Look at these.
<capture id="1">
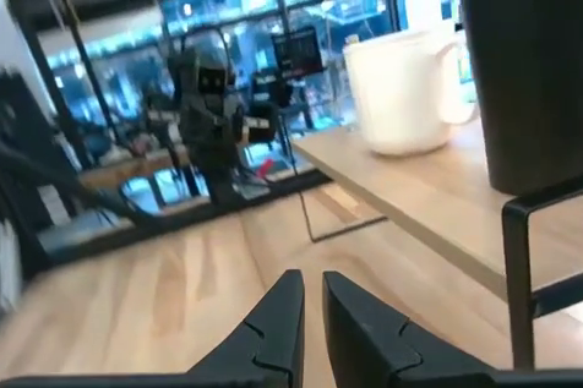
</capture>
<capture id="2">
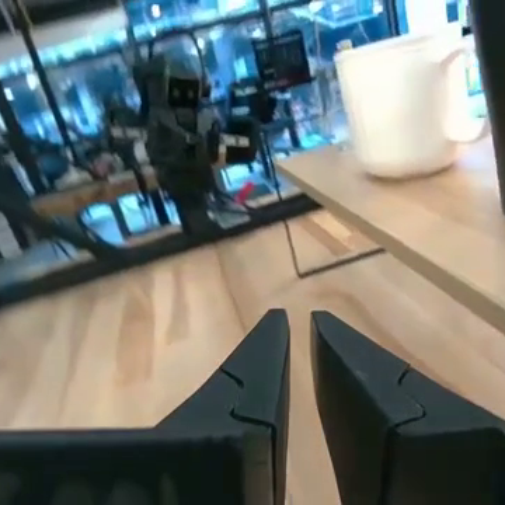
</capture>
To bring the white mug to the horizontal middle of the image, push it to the left.
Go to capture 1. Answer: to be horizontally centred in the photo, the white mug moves left.
